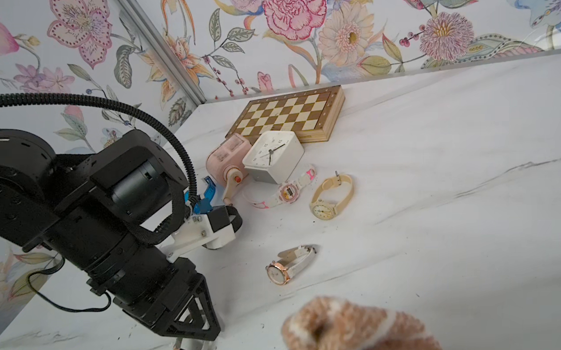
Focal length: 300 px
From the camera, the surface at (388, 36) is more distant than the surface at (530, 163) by 250 mm.
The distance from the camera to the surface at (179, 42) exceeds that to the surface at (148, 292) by 563 mm.
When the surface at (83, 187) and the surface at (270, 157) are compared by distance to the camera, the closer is the surface at (83, 187).
